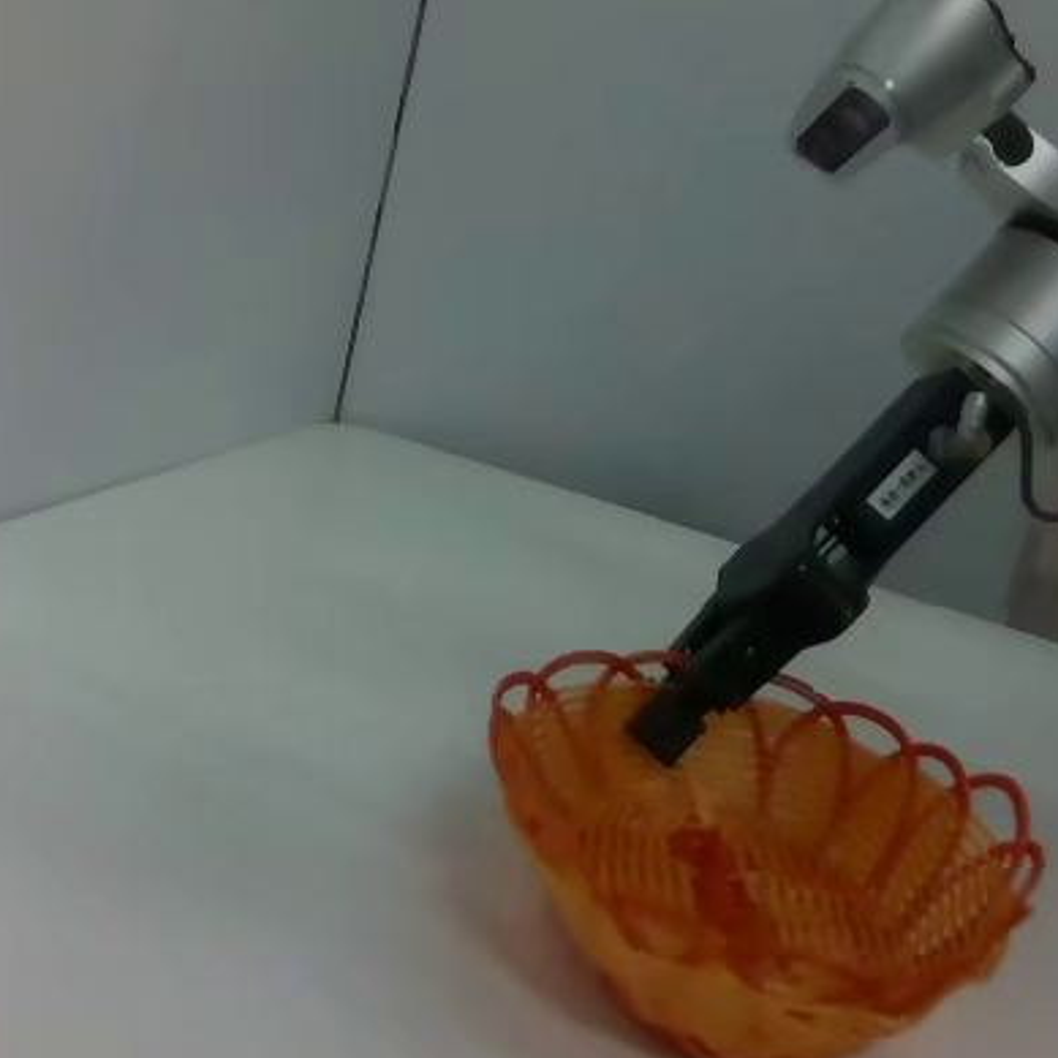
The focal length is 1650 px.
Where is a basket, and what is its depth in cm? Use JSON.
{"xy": [719, 931], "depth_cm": 37.5}
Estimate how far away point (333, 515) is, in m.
0.735
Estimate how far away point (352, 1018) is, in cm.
38.2
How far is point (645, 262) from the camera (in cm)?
81.5
